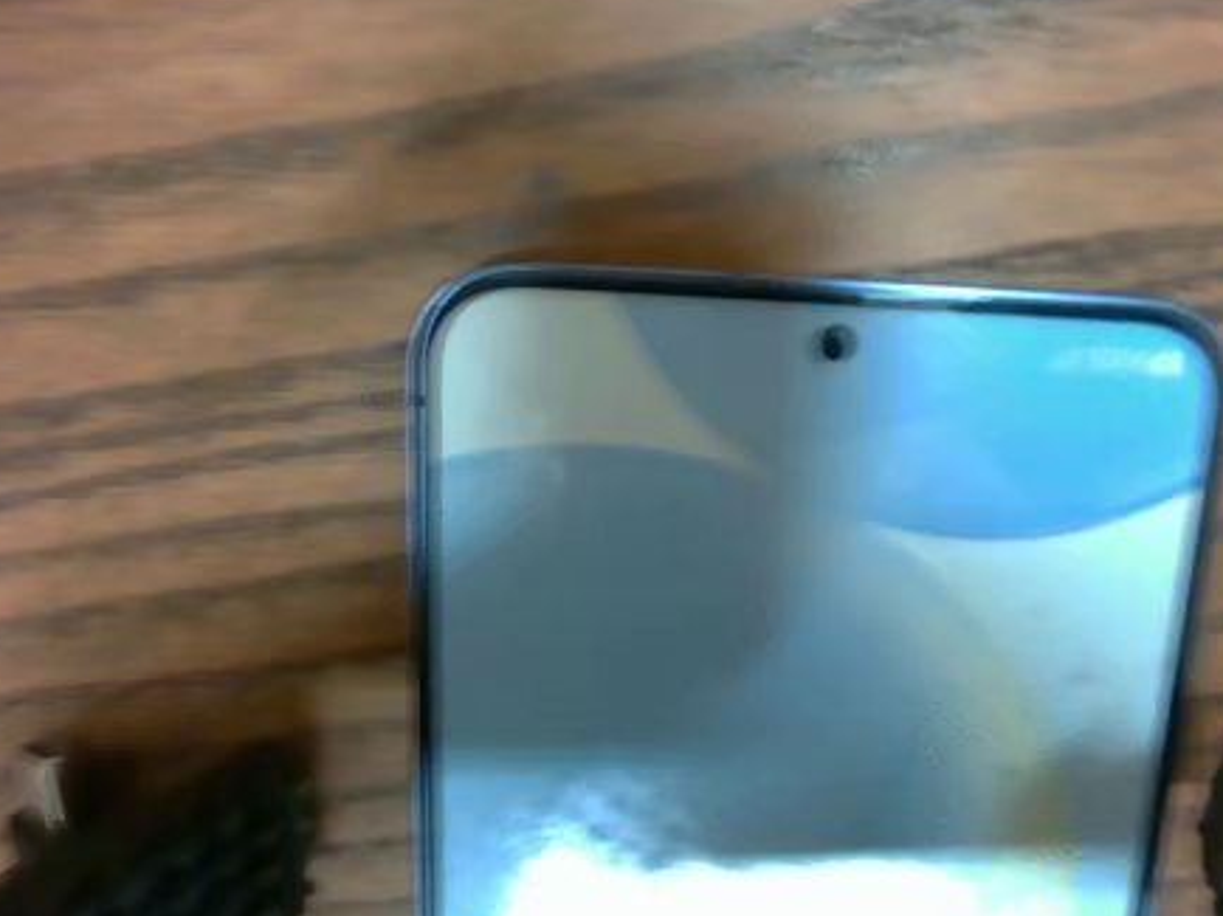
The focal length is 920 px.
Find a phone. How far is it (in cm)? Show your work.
Position in the image: (804, 579)
Edge pixels: (415, 618), (1193, 618)
Size in pixels = 1193 - 415 = 778 px
True size ≈ 8.3 cm
Distance = focal length · true size / size in pixels = 920 · 8.3 / 778 = 9.8 cm
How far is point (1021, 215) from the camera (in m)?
0.09
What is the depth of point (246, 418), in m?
0.09
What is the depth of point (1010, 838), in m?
0.10
